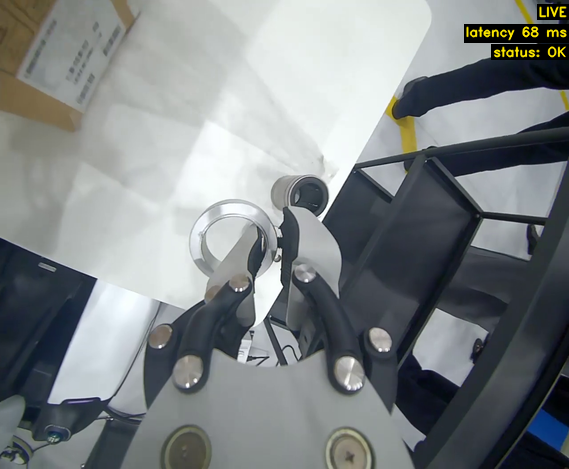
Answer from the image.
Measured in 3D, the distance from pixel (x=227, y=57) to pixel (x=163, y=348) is 0.304 meters.
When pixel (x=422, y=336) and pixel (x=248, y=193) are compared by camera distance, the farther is pixel (x=422, y=336).
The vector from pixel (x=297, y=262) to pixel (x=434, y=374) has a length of 1.410 meters.
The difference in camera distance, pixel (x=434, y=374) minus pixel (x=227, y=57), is 0.753 meters.
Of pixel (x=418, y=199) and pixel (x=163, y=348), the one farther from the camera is pixel (x=418, y=199).
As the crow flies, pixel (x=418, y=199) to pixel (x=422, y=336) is 1.171 meters.
